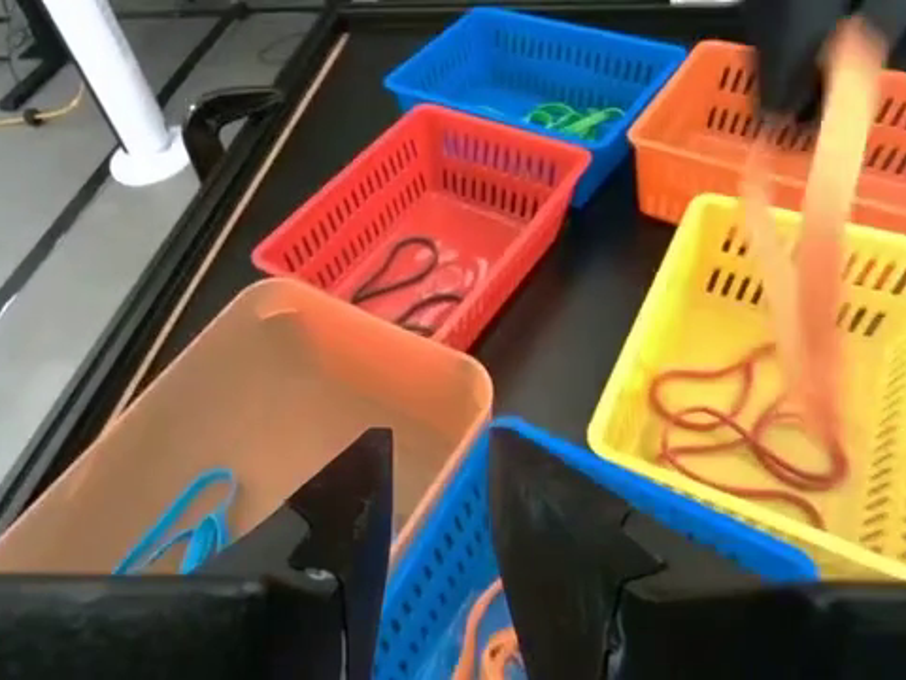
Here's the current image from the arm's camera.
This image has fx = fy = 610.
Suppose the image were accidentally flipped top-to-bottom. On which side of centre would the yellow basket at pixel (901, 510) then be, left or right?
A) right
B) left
A
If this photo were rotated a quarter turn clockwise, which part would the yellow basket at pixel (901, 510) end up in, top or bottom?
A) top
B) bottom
B
